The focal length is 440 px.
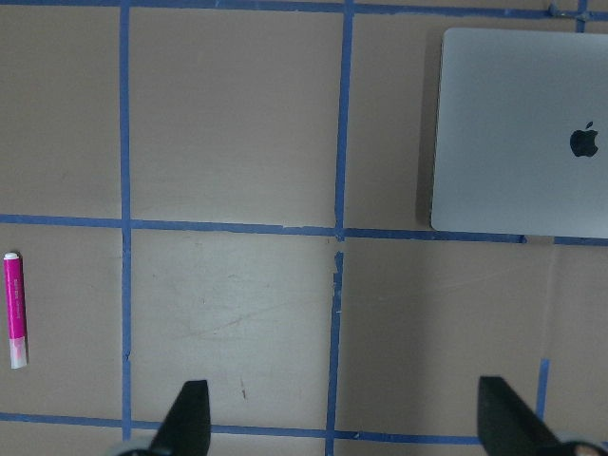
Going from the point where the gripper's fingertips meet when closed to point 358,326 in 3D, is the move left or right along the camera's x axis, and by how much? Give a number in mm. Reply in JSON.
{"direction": "right", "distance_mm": 46}

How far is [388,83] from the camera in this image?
46.8 centimetres

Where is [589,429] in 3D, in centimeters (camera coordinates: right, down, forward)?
(32.7, 23.6, 50.8)

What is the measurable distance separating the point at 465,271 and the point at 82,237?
17.00 inches

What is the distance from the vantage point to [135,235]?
19.47 inches

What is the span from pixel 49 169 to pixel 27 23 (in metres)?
0.157

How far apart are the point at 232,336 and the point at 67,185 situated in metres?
0.250

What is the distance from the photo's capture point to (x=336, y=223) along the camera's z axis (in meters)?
0.487

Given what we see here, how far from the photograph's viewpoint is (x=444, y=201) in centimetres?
47.3

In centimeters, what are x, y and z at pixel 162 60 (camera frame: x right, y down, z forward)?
(-15.6, -17.9, 47.1)

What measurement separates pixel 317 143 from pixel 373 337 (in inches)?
8.95

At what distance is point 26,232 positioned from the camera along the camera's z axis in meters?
0.497

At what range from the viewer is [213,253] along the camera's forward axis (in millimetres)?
495

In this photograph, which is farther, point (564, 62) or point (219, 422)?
point (219, 422)

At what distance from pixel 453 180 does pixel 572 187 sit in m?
0.127

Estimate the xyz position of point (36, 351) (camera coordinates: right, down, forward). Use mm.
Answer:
(-318, 145, 513)

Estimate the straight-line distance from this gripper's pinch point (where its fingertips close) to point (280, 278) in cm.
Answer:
33.8

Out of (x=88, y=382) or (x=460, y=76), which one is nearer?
(x=460, y=76)

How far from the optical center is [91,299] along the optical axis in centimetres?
50.5

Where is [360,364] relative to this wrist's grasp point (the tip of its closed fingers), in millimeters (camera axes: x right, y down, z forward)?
(48, 99, 345)

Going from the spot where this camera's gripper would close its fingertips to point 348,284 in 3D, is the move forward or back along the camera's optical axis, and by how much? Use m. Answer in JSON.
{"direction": "forward", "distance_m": 0.335}

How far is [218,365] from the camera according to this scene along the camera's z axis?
0.510 m

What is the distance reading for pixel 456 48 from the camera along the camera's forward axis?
1.492 ft

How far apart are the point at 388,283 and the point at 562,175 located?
0.218 meters
